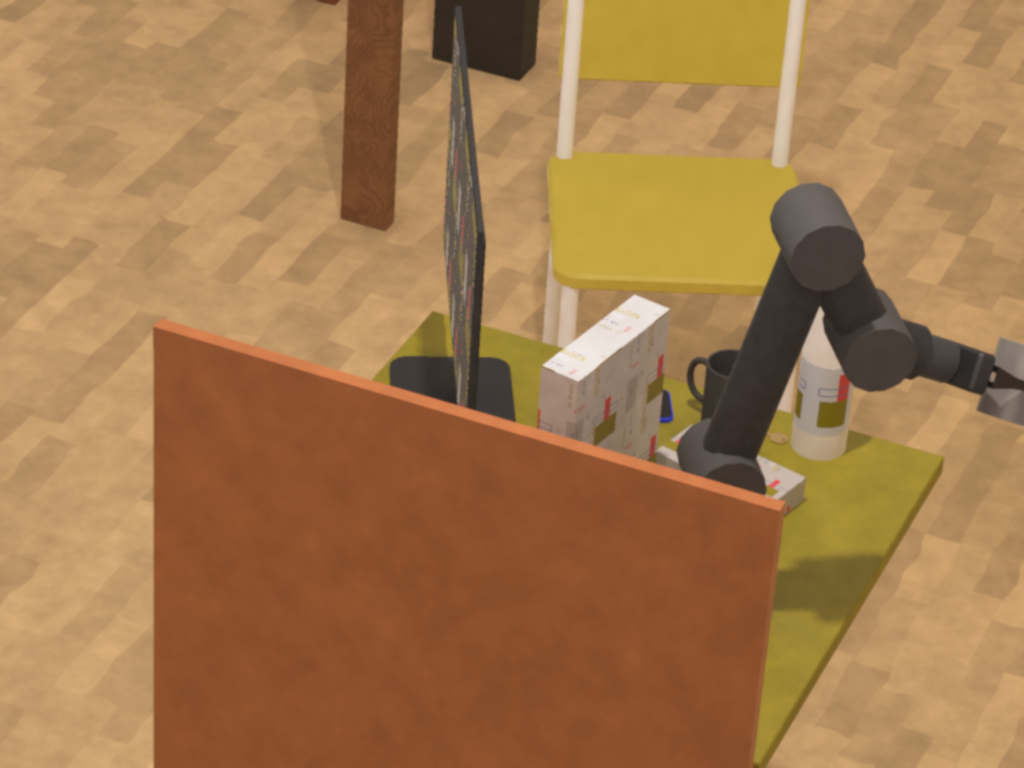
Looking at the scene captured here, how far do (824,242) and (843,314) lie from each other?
0.121m

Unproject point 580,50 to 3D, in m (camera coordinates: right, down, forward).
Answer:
(0.118, -0.575, 5.991)

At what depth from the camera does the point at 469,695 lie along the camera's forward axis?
4236mm

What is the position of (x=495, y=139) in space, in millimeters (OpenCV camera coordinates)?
(-34, -497, 7069)

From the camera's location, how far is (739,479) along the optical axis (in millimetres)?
4337

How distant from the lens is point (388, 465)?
4106mm

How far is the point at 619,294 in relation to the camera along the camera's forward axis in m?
6.602

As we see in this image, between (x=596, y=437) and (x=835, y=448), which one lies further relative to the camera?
(x=835, y=448)

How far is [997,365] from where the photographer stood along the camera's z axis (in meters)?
4.380

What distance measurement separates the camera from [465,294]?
14.828 ft

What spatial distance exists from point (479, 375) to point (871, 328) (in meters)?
0.792

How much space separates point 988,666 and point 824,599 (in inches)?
50.56

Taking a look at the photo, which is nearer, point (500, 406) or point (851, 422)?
point (500, 406)

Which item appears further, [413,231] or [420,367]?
[413,231]

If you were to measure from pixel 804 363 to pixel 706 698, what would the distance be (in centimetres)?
74.9

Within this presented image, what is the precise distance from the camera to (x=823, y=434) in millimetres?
4734

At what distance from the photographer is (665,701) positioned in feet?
13.494
